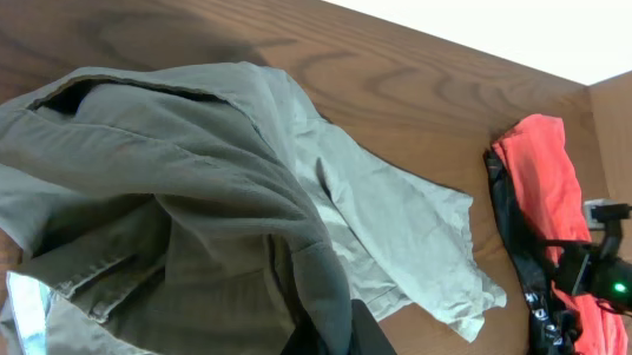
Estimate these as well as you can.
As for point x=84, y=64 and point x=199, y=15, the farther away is point x=199, y=15.
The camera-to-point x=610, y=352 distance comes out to 61.9 cm.
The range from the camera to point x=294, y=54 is 45.0 cm.
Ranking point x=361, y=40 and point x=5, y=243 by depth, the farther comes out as point x=361, y=40.
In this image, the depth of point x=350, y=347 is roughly 7.3 cm.
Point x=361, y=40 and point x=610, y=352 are 66.5 cm apart.
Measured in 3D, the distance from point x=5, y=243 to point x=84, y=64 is 15.3 cm.
